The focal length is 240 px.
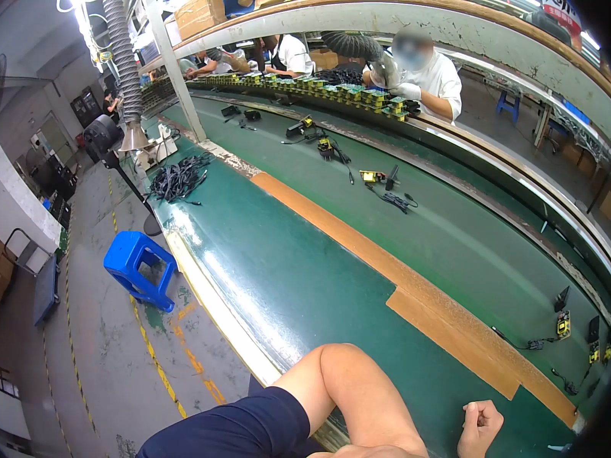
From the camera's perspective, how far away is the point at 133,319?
1176 millimetres

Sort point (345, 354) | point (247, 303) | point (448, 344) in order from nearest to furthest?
1. point (345, 354)
2. point (448, 344)
3. point (247, 303)

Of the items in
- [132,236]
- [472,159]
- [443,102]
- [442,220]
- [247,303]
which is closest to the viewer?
[247,303]

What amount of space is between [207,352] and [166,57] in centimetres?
137.9

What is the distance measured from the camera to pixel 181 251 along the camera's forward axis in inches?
20.03

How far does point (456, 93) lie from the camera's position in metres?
0.77

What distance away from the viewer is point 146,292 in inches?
44.68

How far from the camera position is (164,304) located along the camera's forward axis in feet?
3.89

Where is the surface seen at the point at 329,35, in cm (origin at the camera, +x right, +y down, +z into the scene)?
(9.6, -62.3, 56.6)

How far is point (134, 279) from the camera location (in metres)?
1.02

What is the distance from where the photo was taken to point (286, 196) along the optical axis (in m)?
0.59

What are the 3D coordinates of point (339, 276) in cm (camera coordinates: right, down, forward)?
(6.6, 9.1, 44.0)

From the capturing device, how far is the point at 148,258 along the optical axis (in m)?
1.38

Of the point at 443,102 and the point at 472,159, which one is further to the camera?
the point at 443,102

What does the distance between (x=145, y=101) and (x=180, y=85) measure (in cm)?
167.2

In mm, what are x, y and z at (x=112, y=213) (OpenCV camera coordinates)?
(-2142, -163, 1974)

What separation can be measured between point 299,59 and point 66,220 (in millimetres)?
3456

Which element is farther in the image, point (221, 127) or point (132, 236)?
point (132, 236)

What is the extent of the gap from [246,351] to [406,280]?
1.044ft

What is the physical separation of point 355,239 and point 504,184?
502 millimetres

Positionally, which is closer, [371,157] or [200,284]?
[200,284]

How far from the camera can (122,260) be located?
933 mm

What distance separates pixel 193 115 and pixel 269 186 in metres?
0.52
